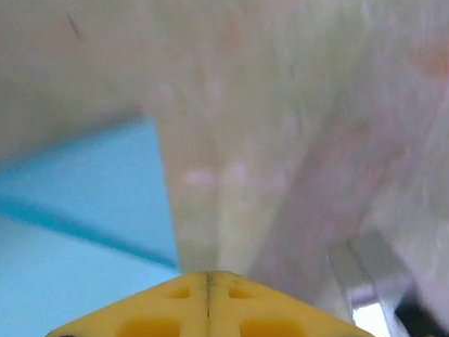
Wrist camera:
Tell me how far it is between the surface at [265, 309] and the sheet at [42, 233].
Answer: 7.9 centimetres
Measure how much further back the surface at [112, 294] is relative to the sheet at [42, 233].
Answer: 2.2 centimetres
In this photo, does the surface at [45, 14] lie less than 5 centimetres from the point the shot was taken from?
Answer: no
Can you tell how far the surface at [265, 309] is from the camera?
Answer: 7.5 centimetres
